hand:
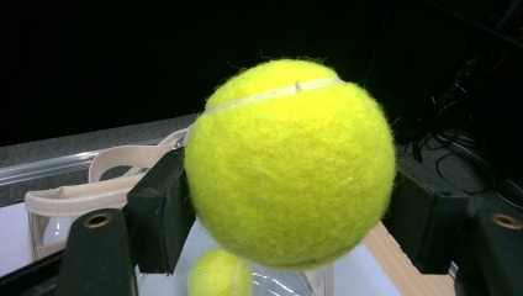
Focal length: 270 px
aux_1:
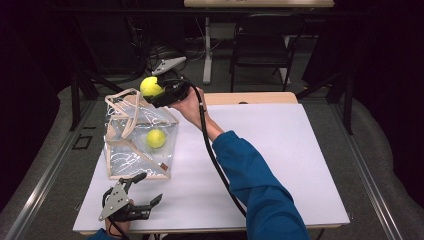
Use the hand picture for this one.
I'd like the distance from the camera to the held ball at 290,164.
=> 63mm
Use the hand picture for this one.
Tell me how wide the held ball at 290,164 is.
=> 58mm
